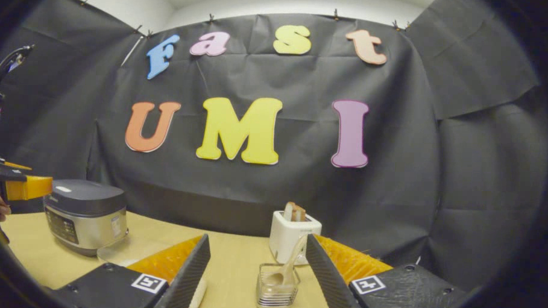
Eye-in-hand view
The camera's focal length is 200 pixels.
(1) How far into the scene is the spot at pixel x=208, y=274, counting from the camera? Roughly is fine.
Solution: 38 cm
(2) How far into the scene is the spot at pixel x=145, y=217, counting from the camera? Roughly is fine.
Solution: 71 cm
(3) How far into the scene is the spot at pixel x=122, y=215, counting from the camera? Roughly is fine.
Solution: 39 cm
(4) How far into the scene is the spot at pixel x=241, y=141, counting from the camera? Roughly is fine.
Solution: 77 cm
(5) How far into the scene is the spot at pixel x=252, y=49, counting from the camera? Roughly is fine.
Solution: 87 cm
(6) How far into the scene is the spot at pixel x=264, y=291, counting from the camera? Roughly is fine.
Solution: 26 cm
